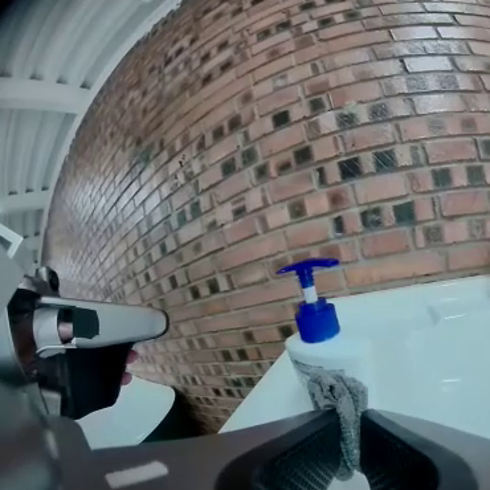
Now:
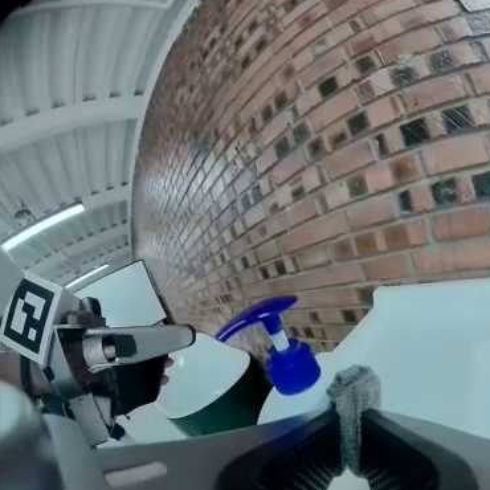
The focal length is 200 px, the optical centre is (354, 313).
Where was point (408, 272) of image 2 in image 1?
[341, 285]
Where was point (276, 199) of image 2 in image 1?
[215, 216]
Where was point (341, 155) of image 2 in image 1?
[284, 181]
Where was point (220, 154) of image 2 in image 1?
[161, 166]
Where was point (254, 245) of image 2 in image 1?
[186, 263]
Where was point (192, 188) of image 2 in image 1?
[123, 199]
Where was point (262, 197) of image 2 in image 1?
[201, 214]
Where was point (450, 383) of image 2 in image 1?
[391, 365]
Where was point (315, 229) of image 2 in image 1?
[254, 247]
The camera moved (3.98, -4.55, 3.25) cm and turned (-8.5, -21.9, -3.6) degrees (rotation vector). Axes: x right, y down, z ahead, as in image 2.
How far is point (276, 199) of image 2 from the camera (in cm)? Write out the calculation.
In image 1: (215, 216)
Lens distortion: too large to triangulate
Depth ≈ 48.5 cm
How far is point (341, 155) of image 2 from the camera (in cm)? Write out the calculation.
In image 1: (284, 181)
Lens distortion: too large to triangulate
Depth ≈ 35.4 cm
